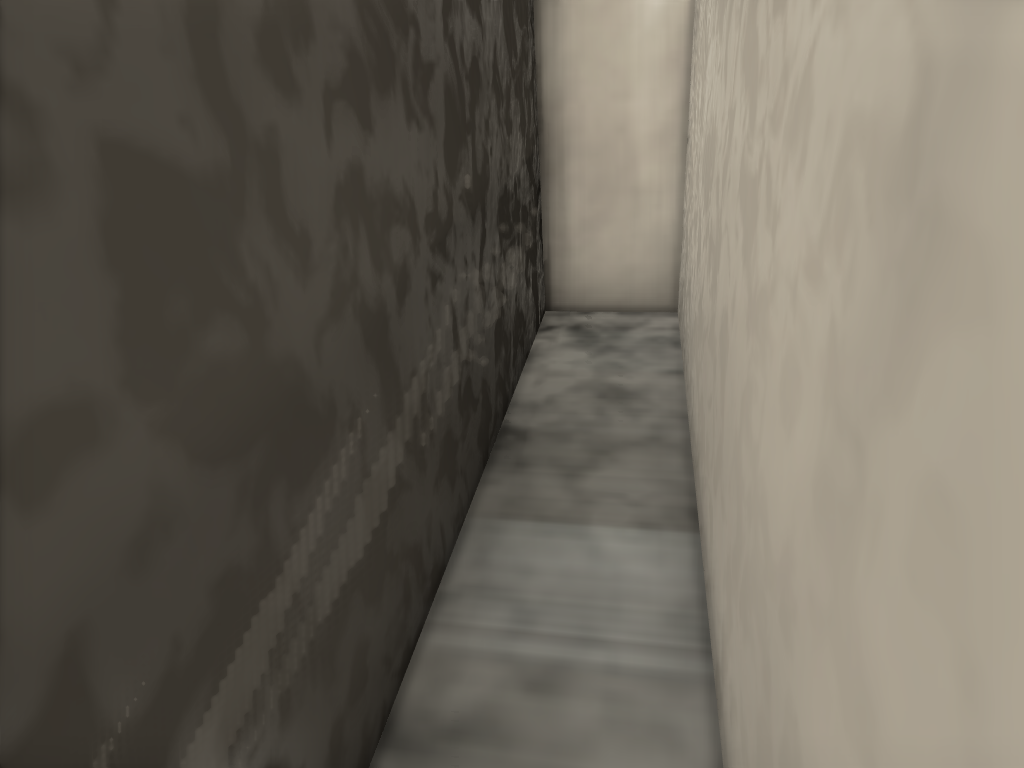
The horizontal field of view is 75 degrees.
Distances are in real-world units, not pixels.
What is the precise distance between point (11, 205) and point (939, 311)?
12.1 centimetres

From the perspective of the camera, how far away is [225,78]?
0.141 meters

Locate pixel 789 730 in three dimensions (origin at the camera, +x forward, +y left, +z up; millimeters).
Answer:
(132, -55, -69)

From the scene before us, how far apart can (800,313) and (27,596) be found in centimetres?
14.3

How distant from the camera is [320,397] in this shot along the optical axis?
0.188 meters

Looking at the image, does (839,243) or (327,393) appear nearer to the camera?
(839,243)

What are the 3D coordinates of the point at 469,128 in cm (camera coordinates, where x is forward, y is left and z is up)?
(33.6, 2.2, 13.0)

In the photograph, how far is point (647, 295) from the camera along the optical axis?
1.949 feet

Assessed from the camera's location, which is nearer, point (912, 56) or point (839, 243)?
point (912, 56)

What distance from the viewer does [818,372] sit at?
0.119 meters

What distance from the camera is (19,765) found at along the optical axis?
9.8 centimetres

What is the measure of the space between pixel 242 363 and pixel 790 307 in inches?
4.80

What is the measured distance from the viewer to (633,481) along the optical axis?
371 millimetres

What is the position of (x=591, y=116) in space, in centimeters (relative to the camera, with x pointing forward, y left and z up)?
(53.5, -6.4, 21.6)

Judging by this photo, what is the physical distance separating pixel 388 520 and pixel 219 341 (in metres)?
0.117

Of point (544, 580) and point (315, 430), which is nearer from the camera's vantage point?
point (315, 430)

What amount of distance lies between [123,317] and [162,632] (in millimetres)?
61

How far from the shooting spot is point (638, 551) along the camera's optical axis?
0.320 metres

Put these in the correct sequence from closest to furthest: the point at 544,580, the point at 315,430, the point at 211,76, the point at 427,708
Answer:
the point at 211,76 < the point at 315,430 < the point at 427,708 < the point at 544,580

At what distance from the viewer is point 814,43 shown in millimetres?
129

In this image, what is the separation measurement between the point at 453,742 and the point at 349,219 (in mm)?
184

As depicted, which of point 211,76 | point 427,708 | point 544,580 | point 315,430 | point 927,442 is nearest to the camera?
point 927,442

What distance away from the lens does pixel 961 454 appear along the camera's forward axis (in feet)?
0.214
